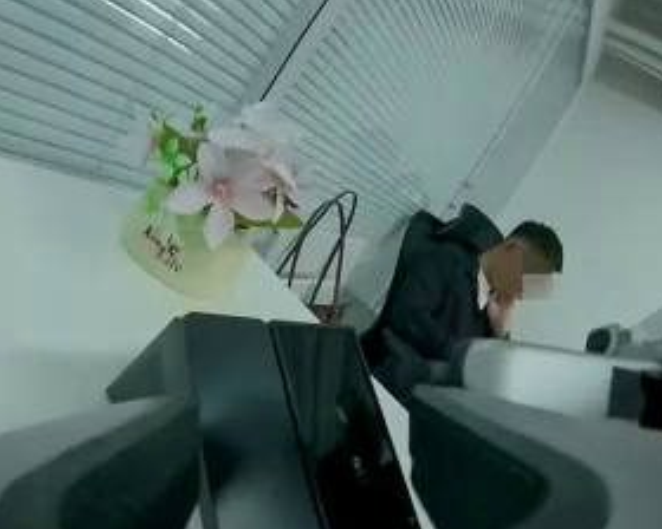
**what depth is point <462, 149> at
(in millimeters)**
1157mm

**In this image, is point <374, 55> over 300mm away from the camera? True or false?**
true

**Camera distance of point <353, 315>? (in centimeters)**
117.4cm

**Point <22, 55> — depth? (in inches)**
9.5in

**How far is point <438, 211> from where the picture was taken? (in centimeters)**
133.2cm

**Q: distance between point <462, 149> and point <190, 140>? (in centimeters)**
111.0cm

